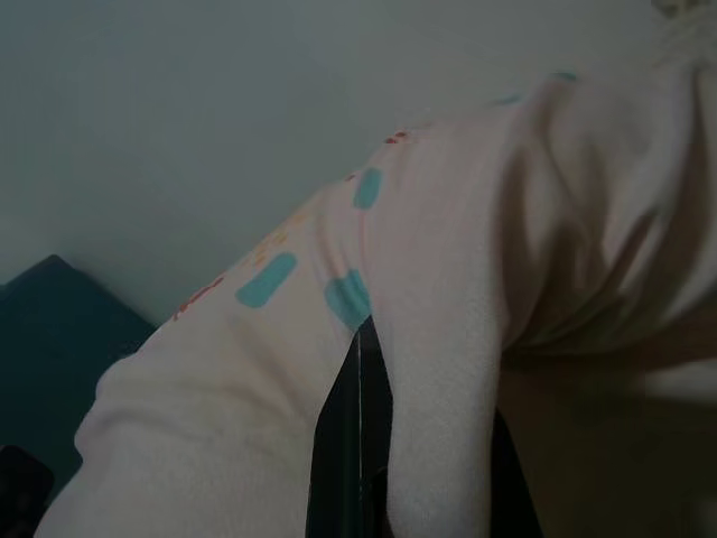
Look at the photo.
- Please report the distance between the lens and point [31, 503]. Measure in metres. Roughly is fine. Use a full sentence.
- The camera is separated from point [31, 503] by 0.25 metres.
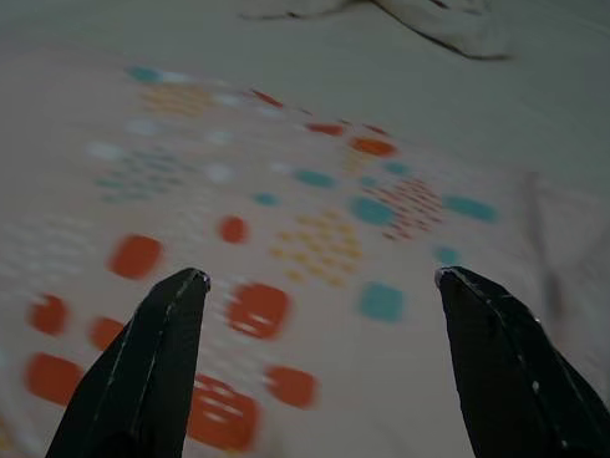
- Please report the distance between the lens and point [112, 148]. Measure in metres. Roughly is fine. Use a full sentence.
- The camera is separated from point [112, 148] by 0.37 metres.
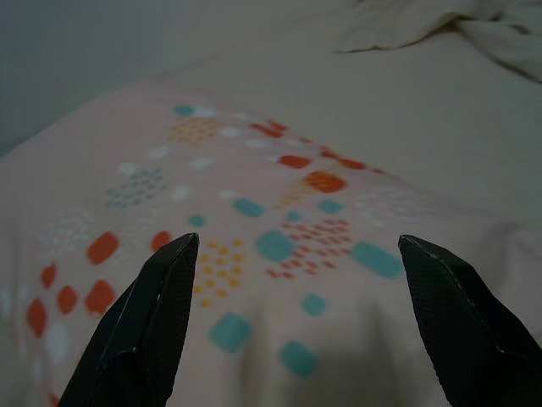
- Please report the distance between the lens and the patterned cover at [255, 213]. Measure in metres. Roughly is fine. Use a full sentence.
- The camera is separated from the patterned cover at [255, 213] by 0.30 metres.
